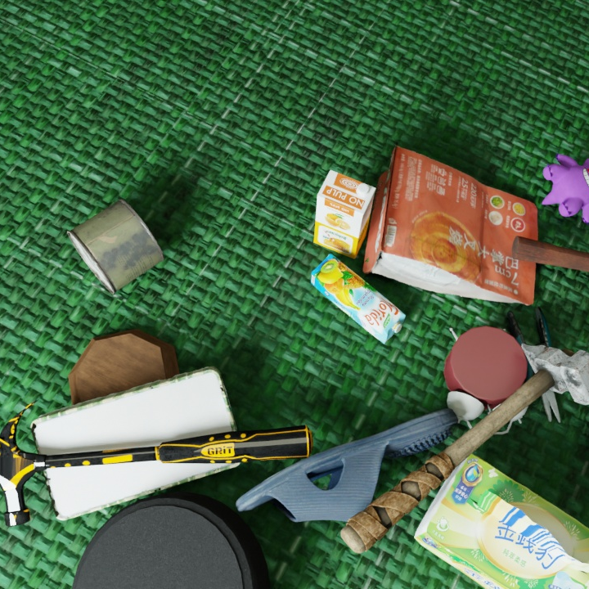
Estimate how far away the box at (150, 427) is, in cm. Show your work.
Edge pixels: (44, 471), (232, 415)
Physical size ~ 21.2 cm
Size in the image = sqrt((232 - 44)**2 + (471 - 415)**2) = 196 px
Focal length ~ 750 px
Depth = focal length * physical size / size in the image = 750 * 21.2 / 196 = 81.1 cm
